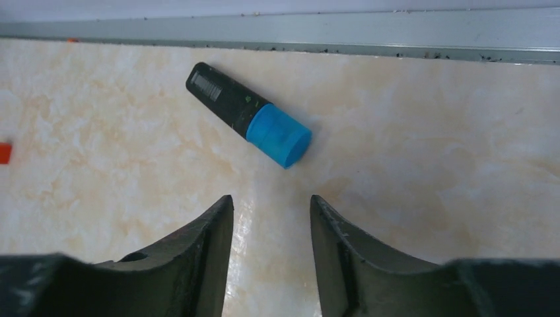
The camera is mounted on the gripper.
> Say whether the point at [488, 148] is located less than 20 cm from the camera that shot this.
Yes.
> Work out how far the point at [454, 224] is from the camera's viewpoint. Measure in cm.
12.7 cm.
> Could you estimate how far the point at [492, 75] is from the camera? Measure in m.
0.127 m.
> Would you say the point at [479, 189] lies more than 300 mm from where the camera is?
No.
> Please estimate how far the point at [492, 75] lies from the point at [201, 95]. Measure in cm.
16.4 cm.
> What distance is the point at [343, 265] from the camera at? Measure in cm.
7.8 cm.
